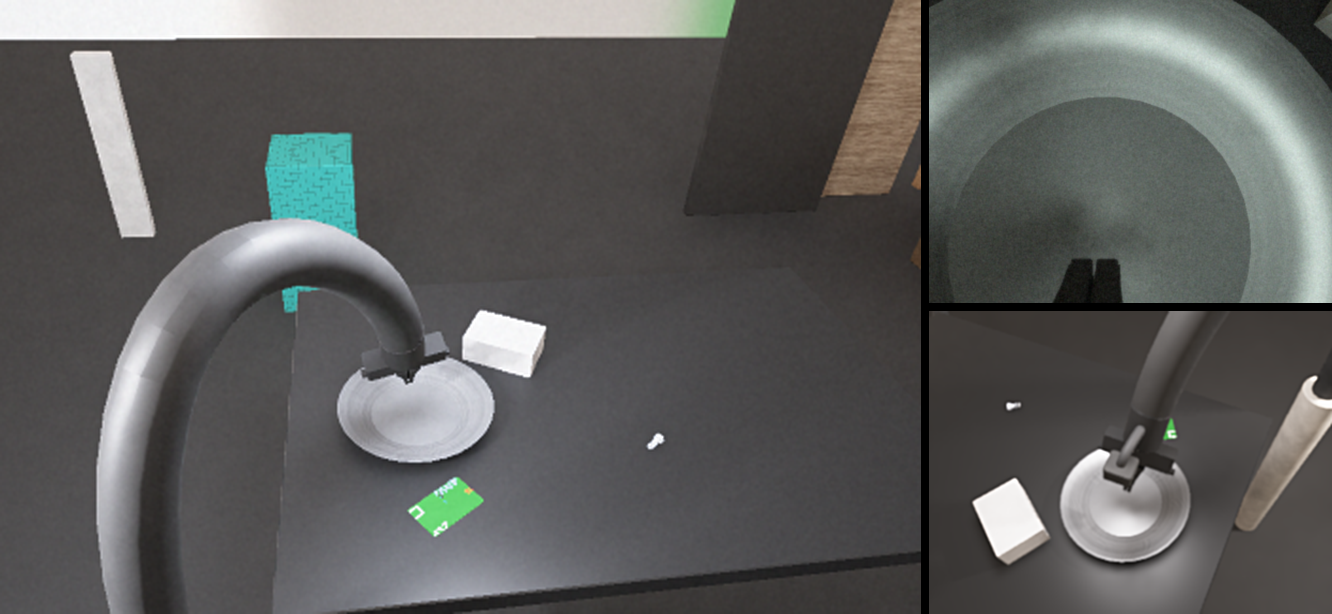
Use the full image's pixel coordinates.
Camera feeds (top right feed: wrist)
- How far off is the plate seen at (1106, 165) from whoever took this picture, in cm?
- 16.3 cm
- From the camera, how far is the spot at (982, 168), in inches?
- 6.1 in
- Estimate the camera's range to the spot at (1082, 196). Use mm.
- 161 mm
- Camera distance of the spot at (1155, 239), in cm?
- 16.5 cm
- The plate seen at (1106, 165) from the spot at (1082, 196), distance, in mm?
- 17 mm
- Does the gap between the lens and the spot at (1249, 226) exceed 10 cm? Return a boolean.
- true
